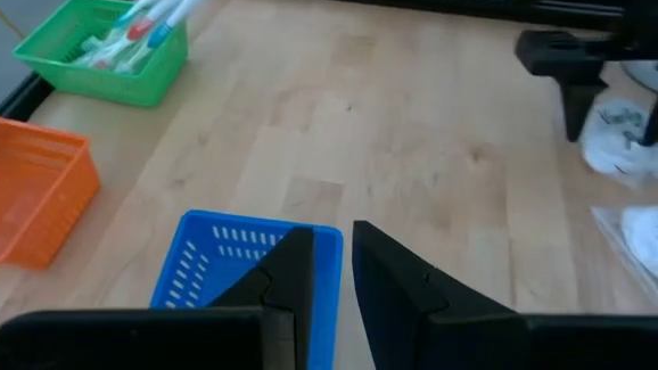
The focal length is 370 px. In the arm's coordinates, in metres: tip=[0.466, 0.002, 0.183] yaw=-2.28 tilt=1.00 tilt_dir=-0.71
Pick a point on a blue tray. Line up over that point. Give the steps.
Blue tray: pixel (221, 243)
Where the gripper would land: (316, 355)
Offset right in the image ≈ -0.067 m
Offset up in the image ≈ 0.067 m
Image right, in the arm's axes = (cos(yaw), sin(yaw)) = (cos(-2.28), sin(-2.28)) = (-0.651, -0.759)
Image up, in the arm's axes = (-sin(yaw), cos(yaw)) = (0.759, -0.651)
Move = offset right × image right + offset up × image up = -0.067 × (-0.651, -0.759) + 0.067 × (0.759, -0.651) = (0.094, 0.007) m
Goal = tip + move = (0.466, 0.002) + (0.094, 0.007) = (0.560, 0.009) m
Length of the move = √(0.094² + 0.007²) = 0.094 m
Already lined up (within 0.02 m)? 0.094 ≥ 0.02, so no
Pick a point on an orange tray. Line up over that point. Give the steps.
Orange tray: pixel (14, 178)
Where the gripper would land: (316, 355)
Offset right in the image ≈ -0.281 m
Offset up in the image ≈ 0.153 m
Image right, in the arm's axes = (cos(yaw), sin(yaw)) = (cos(-2.28), sin(-2.28)) = (-0.651, -0.759)
Image up, in the arm's axes = (-sin(yaw), cos(yaw)) = (0.759, -0.651)
Move = offset right × image right + offset up × image up = -0.281 × (-0.651, -0.759) + 0.153 × (0.759, -0.651) = (0.299, 0.114) m
Goal = tip + move = (0.466, 0.002) + (0.299, 0.114) = (0.765, 0.116) m
Length of the move = √(0.299² + 0.114²) = 0.320 m
Already lined up (within 0.02 m)? 0.320 ≥ 0.02, so no
